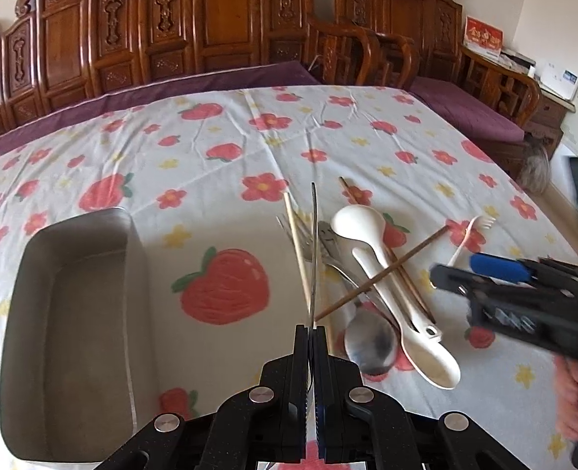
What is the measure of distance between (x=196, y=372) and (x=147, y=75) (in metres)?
1.189

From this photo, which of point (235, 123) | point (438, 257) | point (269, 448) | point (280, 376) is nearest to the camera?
point (269, 448)

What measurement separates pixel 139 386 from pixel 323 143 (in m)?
0.378

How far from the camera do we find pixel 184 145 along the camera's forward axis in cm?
41.3

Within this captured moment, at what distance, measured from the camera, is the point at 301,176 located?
36.4 cm

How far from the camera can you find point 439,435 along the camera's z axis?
2.24 inches

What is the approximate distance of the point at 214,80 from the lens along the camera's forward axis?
37.23 inches

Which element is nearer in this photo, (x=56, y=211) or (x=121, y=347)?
(x=121, y=347)

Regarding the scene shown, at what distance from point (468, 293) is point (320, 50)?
1.070 meters

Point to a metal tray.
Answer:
(74, 447)

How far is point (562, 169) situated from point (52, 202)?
207.8cm

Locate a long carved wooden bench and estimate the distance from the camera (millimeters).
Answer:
(222, 18), 942 millimeters

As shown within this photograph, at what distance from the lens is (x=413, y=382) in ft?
0.637

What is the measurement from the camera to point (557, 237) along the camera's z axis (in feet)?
1.059

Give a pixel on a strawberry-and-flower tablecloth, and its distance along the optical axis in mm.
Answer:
[222, 146], 408 mm

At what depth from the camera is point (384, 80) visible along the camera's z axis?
2.722ft

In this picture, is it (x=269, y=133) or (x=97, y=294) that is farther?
(x=269, y=133)

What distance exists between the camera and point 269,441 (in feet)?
0.207

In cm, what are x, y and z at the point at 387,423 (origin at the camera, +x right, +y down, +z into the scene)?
(2.4, 4.6, 6.0)

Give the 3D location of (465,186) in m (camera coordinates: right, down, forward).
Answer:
(0.251, -0.074, 0.379)

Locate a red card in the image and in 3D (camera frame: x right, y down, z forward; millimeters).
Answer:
(484, 35), at (1008, -1112, 1114)

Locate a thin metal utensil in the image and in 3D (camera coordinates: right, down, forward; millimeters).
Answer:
(315, 250), at (24, 14, 280)
